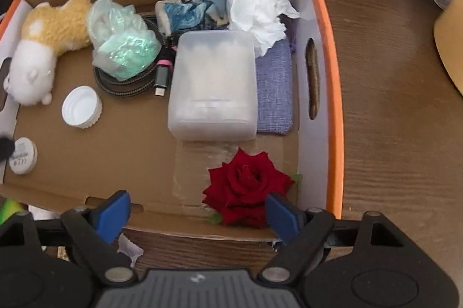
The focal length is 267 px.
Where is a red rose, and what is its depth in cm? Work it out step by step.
Position in the image: (247, 186)
Edge pixels: (220, 214), (272, 163)
Apparent size = √((272 − 220)² + (214 − 163)²) = 73 px
True size ≈ 5.1 cm
Depth = focal length × true size ÷ apparent size = 267 × 5.1 ÷ 73 = 18.7 cm
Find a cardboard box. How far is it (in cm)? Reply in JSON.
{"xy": [320, 17], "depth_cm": 16.5}
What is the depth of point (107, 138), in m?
0.237
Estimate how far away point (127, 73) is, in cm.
21.8
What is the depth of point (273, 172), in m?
0.177
